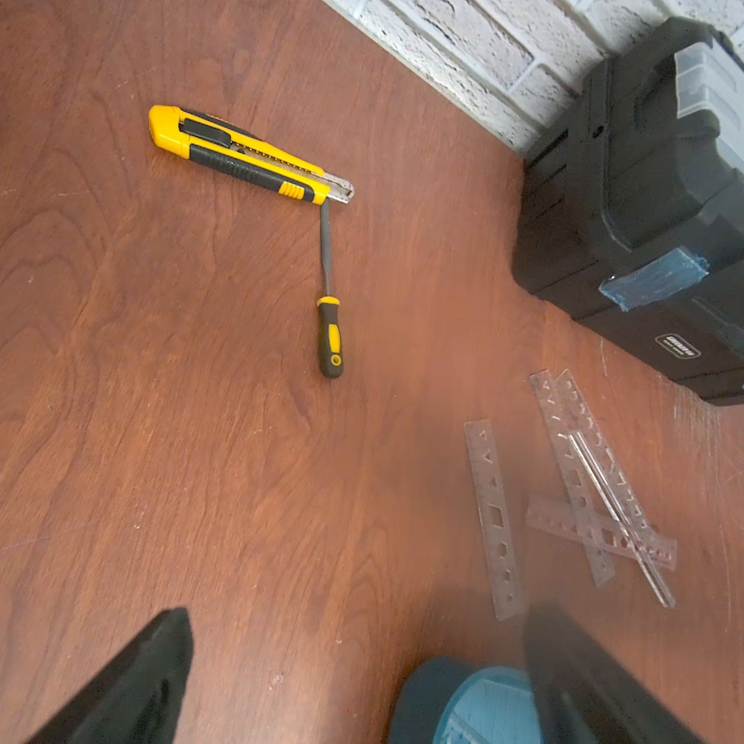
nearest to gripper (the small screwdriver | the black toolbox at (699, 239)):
the small screwdriver
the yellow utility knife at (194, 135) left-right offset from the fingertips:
0.123 m to the left
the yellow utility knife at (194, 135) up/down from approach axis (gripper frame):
0.099 m up
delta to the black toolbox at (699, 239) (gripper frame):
0.282 m to the right, 0.028 m up, 0.297 m forward
